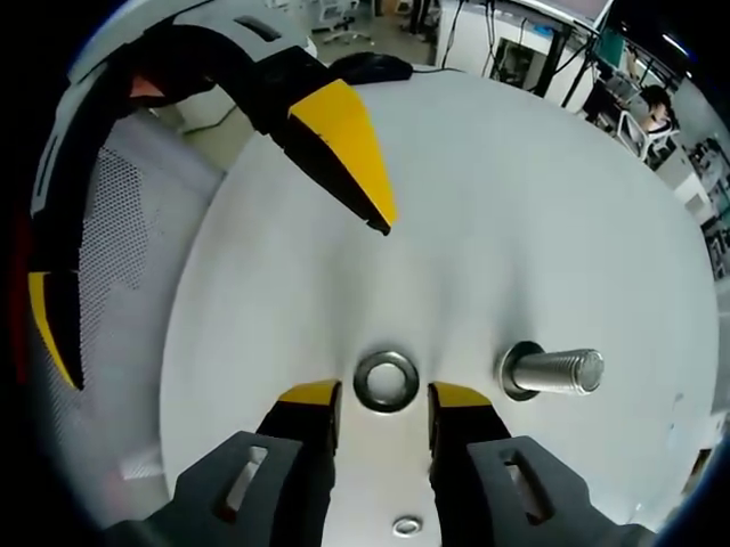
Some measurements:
1. How do the large washer at pixel (384,381) and the spot at pixel (383,215) compare, which is closer to the camera? Tell me briefly.
The spot at pixel (383,215) is nearer the lens.
2. Is the large bolt at pixel (556,369) further back in the scene than the white table at pixel (480,205)?
No.
3. How far does the large bolt at pixel (556,369) sit from the white table at pixel (480,205), in inches? Tell me briefly.
My estimate is 5in.
4. quick q: the spot at pixel (537,451) farther from cam than the spot at pixel (371,431)?
No.
5. Quick one: depth of the spot at pixel (525,430), in inches? Tell me briefly.
I'd estimate 4in.
6. Checking: how far is the spot at pixel (537,451) from the large washer at pixel (384,381), in inches? Tell me briefly.
Estimated: 4in.
7. Distance from the spot at pixel (202,430) to the spot at pixel (383,215), in inches? Tell me briefly.
Approximately 7in.
